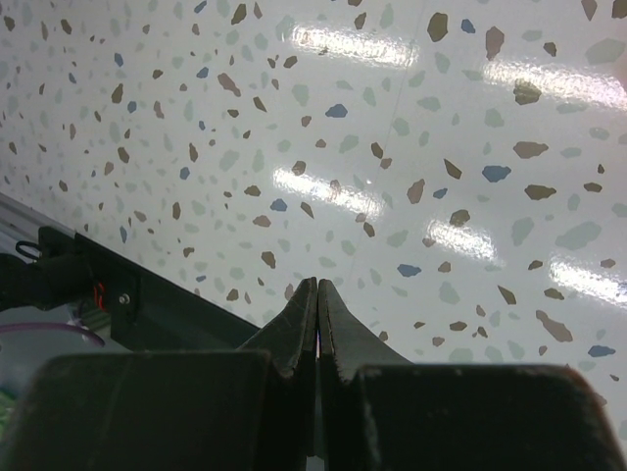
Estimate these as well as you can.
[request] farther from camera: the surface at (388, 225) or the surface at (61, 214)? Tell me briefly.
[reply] The surface at (61, 214) is farther.
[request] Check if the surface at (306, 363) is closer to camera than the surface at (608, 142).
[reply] yes
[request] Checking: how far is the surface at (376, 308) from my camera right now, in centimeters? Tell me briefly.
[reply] 34.7cm.
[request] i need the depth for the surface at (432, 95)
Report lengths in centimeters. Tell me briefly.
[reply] Approximately 28.6cm.
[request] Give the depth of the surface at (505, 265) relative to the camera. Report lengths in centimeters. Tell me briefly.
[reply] It's 29.1cm away.
